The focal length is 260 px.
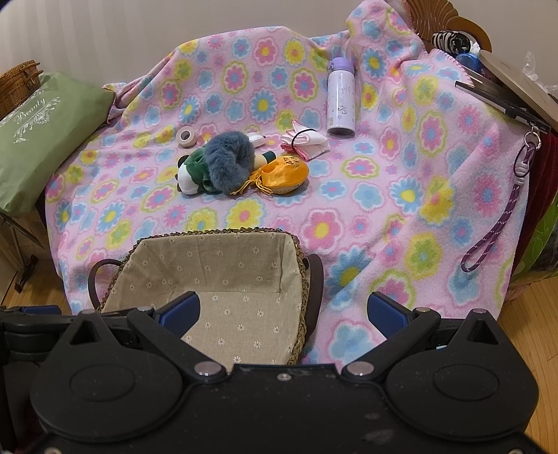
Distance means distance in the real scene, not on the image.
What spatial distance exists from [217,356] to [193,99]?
575 mm

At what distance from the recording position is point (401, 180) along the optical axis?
0.401 m

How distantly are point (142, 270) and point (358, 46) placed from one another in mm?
610

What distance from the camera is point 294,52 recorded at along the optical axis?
50.4 centimetres

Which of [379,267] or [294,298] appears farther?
[379,267]

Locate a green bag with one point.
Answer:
(42, 133)

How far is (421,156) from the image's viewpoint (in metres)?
0.351

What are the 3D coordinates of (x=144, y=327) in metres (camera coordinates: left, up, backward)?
(0.045, -0.030, -0.070)

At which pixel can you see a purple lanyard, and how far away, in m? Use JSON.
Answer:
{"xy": [499, 224], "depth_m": 0.216}

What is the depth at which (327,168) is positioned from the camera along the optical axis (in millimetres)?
452

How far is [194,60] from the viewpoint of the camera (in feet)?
1.691

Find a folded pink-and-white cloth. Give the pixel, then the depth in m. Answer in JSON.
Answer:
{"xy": [307, 141], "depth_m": 0.451}

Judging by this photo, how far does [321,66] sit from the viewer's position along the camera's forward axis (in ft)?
1.745

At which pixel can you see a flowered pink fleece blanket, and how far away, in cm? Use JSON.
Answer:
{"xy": [401, 196], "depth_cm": 37.7}

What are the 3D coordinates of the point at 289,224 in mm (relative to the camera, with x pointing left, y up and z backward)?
(-6, 10, -360)

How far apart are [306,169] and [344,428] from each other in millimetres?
383

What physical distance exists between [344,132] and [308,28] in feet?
0.960

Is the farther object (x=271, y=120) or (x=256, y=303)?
(x=271, y=120)

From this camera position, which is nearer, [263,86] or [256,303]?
[256,303]

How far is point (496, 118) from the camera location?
206 mm

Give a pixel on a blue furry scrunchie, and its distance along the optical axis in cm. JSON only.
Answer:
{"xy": [227, 161], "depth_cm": 36.2}

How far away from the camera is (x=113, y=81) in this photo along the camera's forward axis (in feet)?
1.862

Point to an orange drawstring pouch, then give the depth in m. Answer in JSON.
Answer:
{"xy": [286, 175], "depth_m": 0.380}
